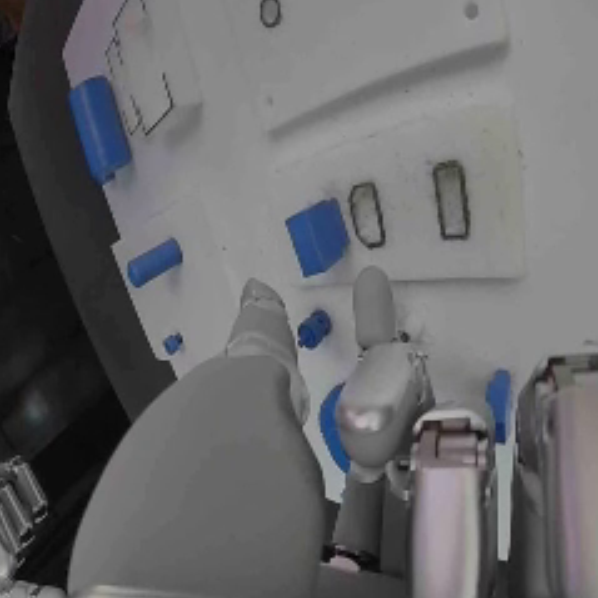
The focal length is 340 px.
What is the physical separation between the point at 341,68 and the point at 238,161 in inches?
3.06

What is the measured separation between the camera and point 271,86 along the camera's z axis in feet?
0.491

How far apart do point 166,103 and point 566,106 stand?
18.4 centimetres

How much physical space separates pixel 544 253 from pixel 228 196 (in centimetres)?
16.4

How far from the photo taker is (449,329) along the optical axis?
0.481 feet

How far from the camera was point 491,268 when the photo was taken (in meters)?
0.119

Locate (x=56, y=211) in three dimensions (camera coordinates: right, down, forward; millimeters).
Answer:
(-343, -112, 422)

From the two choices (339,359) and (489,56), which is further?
(339,359)

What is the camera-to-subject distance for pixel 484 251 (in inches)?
4.66

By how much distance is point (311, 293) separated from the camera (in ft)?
0.622

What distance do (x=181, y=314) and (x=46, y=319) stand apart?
3.000ft

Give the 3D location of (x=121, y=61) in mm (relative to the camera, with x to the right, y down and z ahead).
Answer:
(-117, -130, 197)

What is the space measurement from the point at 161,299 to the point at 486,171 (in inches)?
9.57

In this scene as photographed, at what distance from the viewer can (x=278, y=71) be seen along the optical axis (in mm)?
145

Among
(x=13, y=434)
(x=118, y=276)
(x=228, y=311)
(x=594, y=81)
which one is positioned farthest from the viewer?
(x=13, y=434)

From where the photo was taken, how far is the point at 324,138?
0.152 m

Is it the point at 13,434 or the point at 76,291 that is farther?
the point at 13,434

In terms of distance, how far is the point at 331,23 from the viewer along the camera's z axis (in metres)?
0.123

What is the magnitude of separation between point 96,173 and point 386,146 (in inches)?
8.44

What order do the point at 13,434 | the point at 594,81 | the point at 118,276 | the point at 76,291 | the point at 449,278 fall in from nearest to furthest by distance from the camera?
the point at 594,81
the point at 449,278
the point at 118,276
the point at 76,291
the point at 13,434

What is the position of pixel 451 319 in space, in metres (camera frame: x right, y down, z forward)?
(0.068, 0.006, 0.144)

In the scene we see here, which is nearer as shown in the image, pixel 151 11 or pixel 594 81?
pixel 594 81

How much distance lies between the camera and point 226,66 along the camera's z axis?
0.554 ft
